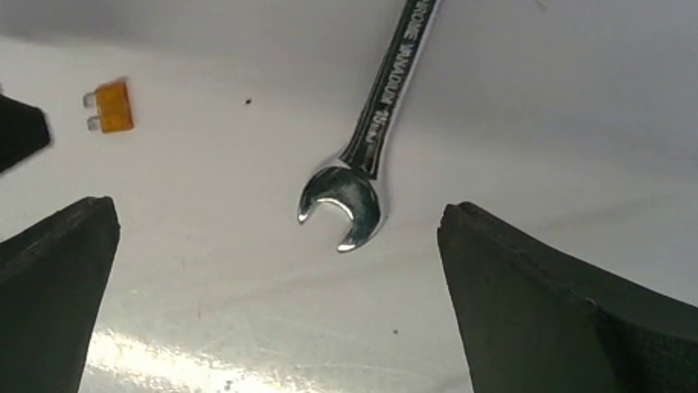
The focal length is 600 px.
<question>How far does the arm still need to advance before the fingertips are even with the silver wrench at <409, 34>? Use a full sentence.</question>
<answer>The silver wrench at <409, 34> lies ahead of the gripper tips, along the gripper axis, by 3.4 inches.</answer>
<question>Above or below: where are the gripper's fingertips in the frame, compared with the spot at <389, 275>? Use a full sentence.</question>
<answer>In the frame, the gripper's fingertips are above the spot at <389, 275>.</answer>
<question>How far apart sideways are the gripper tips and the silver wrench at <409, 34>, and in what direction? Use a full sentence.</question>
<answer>To line the gripper up with the silver wrench at <409, 34>, it needs to move 1.9 inches to the right.</answer>
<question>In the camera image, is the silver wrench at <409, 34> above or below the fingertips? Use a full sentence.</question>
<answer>The silver wrench at <409, 34> appears above the fingertips in the camera image.</answer>
